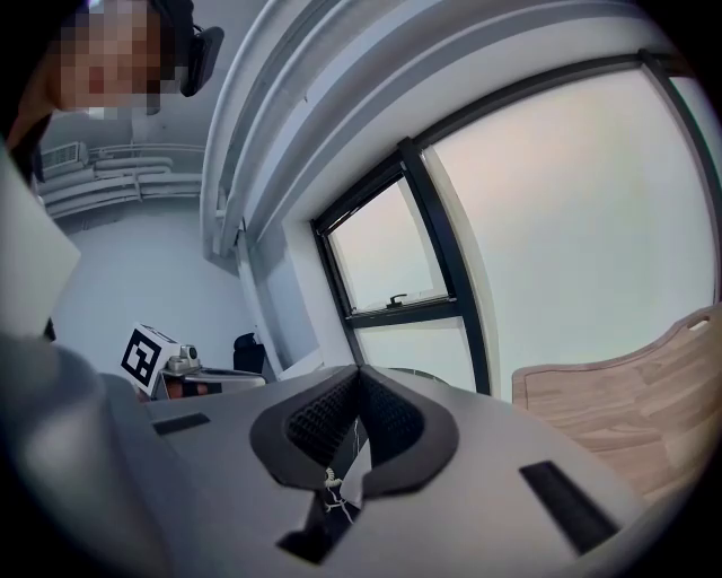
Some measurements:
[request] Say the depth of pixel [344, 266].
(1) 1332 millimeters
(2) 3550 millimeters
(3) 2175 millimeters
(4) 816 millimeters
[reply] 1
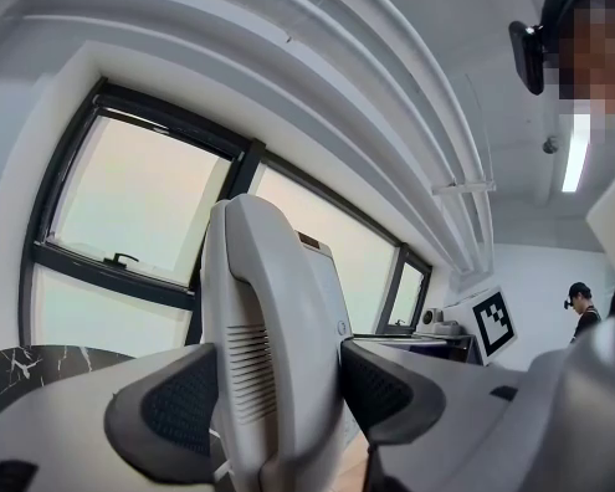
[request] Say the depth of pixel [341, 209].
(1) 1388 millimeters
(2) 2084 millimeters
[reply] 1
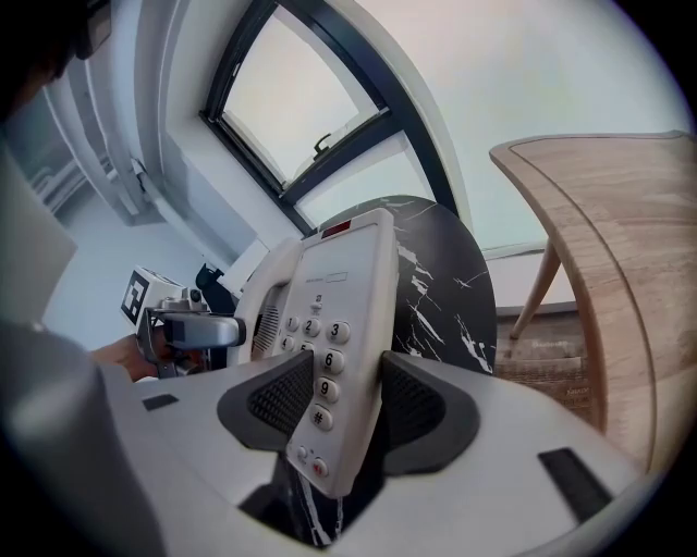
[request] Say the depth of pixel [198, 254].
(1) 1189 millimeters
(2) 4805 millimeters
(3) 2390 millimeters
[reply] 1
